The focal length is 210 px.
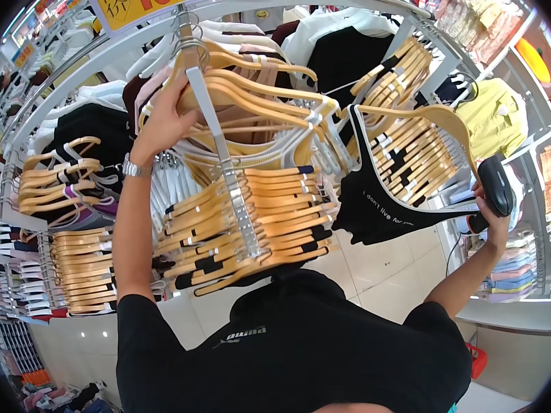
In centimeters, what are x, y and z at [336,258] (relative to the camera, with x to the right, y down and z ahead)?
(43.2, 36.7, 141.6)

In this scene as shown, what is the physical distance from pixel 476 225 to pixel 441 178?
18.1cm

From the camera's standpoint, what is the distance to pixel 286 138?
41.5 centimetres

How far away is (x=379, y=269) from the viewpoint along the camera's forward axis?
137.5cm

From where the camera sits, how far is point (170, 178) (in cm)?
66.6

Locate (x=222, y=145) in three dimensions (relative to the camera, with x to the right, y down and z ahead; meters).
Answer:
(-0.085, -0.098, 0.321)

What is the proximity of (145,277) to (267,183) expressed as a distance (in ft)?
0.980

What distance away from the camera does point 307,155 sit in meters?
0.526

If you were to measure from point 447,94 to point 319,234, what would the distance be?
144.0 cm

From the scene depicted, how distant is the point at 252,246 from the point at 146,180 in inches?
7.68

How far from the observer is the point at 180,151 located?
45.0cm

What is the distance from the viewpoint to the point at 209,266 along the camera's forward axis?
39.5 cm

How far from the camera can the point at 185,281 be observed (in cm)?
39.3

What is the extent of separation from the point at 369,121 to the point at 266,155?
33.6cm

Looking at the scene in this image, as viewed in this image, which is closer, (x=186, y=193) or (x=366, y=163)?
(x=366, y=163)

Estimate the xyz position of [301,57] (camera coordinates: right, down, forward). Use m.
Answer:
(0.082, -0.482, 0.557)

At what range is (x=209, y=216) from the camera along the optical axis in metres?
0.401

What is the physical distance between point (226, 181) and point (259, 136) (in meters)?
0.287

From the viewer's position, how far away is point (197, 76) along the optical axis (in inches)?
7.63
